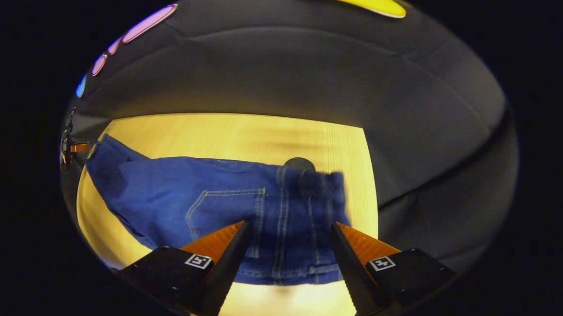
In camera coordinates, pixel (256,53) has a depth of 14.8 cm.
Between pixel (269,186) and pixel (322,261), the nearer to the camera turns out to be pixel (322,261).
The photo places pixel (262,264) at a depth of 13.7 cm.
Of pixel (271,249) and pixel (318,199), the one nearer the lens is pixel (271,249).
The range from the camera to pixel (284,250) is 15.1 cm.
